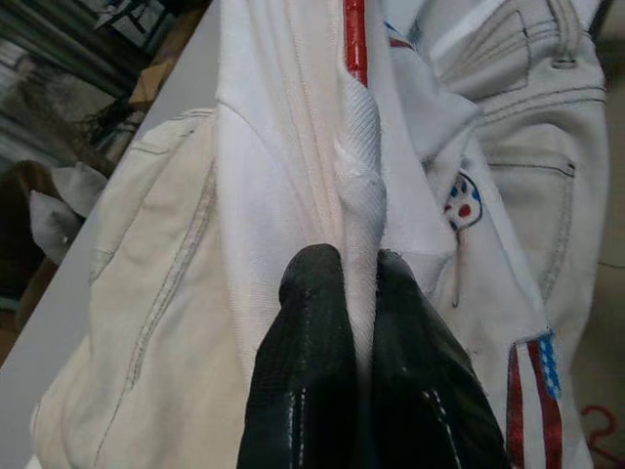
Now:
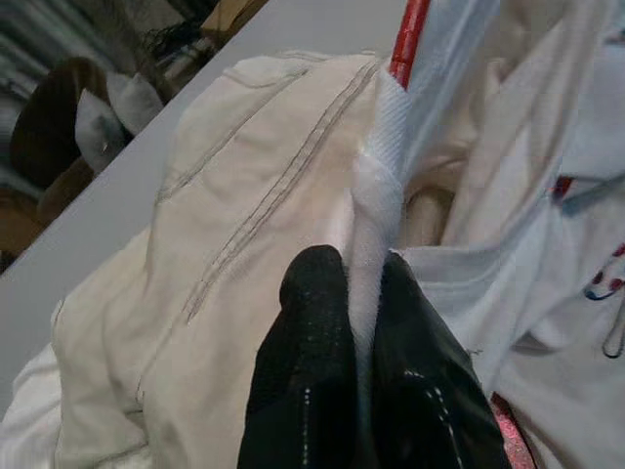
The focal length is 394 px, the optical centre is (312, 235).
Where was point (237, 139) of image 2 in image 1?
[145, 208]
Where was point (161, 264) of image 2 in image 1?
[100, 343]
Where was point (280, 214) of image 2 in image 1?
[194, 265]
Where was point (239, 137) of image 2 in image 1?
[146, 206]
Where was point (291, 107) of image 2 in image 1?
[184, 167]
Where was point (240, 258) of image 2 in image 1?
[165, 316]
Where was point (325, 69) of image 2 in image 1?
[208, 124]
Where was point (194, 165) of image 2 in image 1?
[114, 242]
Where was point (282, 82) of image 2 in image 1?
[177, 144]
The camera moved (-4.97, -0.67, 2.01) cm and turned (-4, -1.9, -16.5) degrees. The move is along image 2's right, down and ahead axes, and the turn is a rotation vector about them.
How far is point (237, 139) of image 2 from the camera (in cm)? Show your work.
Same point in image 1: (145, 208)
Lens distortion: small
With the camera's turn undone = (145, 208) rotated by (4, 1.9, 16.5) degrees = (177, 137)
Disparity in x = 177 - 237 = -60 px
Pixels from centre = 177 - 312 = -135 px
Depth = (focal length * move right - pixels from centre * move ahead) / disparity = (394 * (-4.97) - (-135) * 2.01) / (-60) = (-1958.18 - (-271.35)) / (-60) = -1686.83 / (-60) = 28.1 cm
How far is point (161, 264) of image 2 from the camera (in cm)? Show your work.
Same point in image 1: (100, 343)
Lens distortion: small
With the camera's turn undone = (100, 343) rotated by (4, 1.9, 16.5) degrees = (101, 252)
Disparity in x = 101 - 161 = -60 px
Pixels from centre = 101 - 312 = -211 px
Depth = (focal length * move right - pixels from centre * move ahead) / disparity = (394 * (-4.97) - (-211) * 2.01) / (-60) = (-1958.18 - (-424.11)) / (-60) = -1534.07 / (-60) = 25.6 cm
